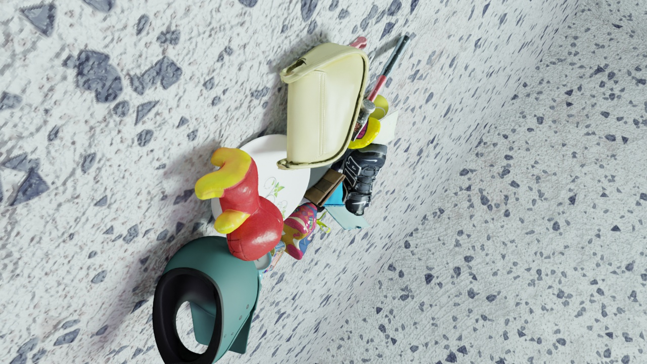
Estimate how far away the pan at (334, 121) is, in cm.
102.7
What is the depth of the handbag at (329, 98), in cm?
87.7
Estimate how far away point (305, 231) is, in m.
1.17
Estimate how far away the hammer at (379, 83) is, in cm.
103.5
